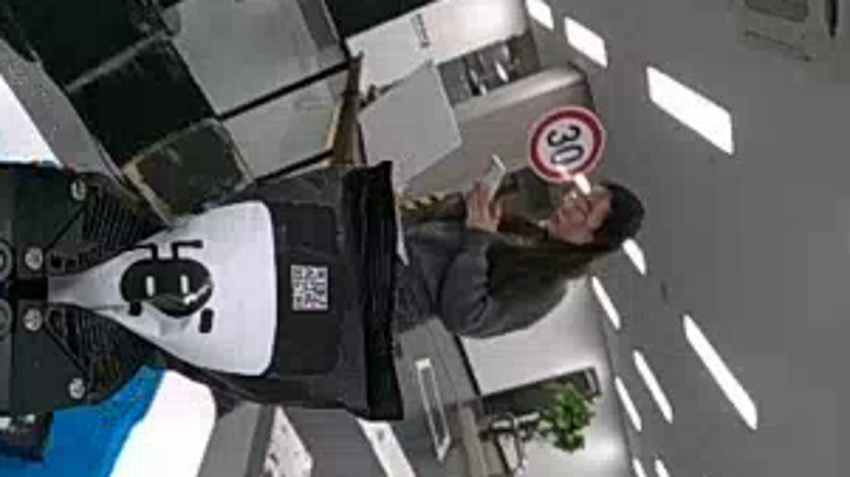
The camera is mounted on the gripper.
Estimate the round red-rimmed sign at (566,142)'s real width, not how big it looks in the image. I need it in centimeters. 42.5 centimeters
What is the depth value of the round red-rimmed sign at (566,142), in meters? 3.638 meters
